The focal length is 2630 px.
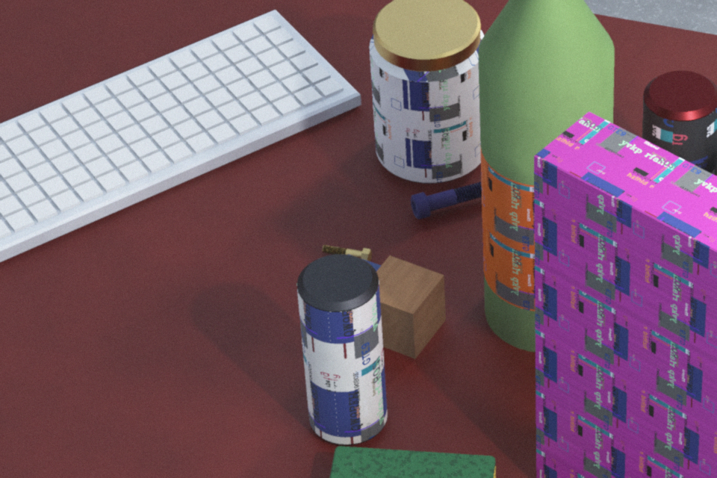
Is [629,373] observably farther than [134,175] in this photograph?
No

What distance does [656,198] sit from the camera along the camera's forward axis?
4.953 ft

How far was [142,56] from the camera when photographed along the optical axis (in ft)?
6.870

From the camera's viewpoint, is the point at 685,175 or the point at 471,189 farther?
the point at 471,189

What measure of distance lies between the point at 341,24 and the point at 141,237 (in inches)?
11.17

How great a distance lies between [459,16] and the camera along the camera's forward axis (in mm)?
1912

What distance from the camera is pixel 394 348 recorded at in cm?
183.6

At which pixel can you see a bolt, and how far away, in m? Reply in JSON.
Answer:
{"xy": [361, 254], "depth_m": 1.899}

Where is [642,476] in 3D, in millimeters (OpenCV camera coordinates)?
(178, 149, 1648)

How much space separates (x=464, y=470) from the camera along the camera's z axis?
1.717 metres

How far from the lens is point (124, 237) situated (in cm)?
193.8

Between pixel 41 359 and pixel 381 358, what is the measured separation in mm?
262

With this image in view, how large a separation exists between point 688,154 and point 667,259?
1.072 feet

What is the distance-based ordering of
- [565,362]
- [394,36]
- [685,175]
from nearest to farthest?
[685,175] < [565,362] < [394,36]

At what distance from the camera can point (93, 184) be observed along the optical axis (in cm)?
195.7

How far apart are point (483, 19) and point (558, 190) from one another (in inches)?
22.82

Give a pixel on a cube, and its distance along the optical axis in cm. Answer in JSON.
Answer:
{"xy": [410, 305], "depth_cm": 180.7}

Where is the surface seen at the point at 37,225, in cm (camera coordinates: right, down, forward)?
(-23.5, -1.0, 193.1)

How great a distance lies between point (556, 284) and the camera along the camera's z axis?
1598 mm
